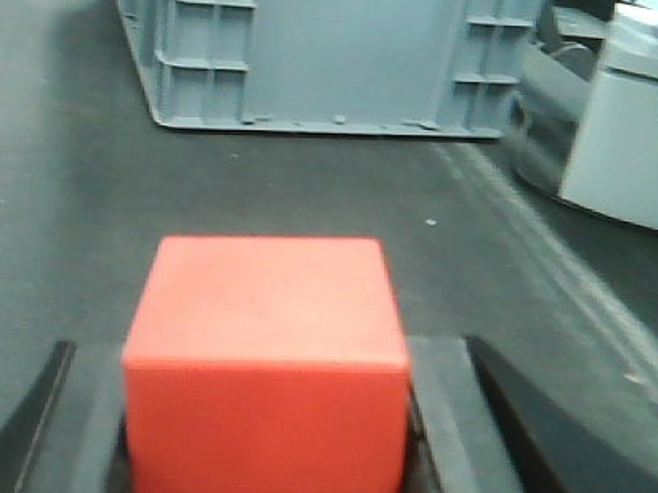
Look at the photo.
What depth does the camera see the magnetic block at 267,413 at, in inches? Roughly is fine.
The magnetic block at 267,413 sits about 4in away.
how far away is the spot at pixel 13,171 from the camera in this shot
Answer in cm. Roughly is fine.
Approximately 66cm.
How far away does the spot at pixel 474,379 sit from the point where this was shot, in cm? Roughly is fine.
10cm, roughly.
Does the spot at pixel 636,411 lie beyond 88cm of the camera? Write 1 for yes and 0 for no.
0
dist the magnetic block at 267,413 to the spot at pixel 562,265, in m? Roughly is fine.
They're about 0.62m apart.
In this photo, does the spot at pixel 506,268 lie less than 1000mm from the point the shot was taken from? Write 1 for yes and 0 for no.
1
